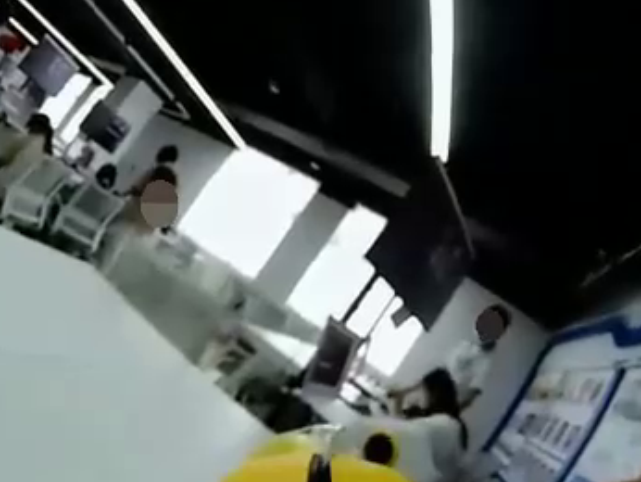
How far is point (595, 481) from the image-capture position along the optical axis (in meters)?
1.510

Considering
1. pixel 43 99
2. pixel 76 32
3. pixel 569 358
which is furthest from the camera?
pixel 76 32

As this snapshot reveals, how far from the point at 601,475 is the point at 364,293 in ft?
6.097

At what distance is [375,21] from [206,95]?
2808mm

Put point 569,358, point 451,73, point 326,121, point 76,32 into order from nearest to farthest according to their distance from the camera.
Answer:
point 451,73 < point 569,358 < point 326,121 < point 76,32

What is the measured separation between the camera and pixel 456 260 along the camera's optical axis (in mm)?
1361

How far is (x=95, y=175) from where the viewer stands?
3.045 meters

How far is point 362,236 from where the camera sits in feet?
17.089

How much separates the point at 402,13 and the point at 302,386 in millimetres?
2385

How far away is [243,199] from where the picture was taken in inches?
216.93

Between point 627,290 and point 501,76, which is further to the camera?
point 627,290

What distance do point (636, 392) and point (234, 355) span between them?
2633 millimetres

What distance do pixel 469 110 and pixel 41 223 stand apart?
3362mm

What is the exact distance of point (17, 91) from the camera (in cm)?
229.9

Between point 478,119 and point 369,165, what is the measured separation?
178.7cm

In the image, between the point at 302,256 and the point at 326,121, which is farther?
the point at 302,256

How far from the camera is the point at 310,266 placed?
513.7 centimetres

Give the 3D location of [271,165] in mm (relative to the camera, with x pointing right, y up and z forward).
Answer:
(-714, 1099, 5659)

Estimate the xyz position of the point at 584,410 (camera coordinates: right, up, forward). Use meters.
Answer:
(1.973, -1.215, 2.236)

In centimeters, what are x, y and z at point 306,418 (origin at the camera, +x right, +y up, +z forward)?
(-3.9, -48.7, 100.9)

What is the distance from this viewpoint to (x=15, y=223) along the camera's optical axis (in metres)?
2.202

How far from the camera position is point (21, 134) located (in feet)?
7.073

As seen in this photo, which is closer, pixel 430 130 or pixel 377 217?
pixel 430 130
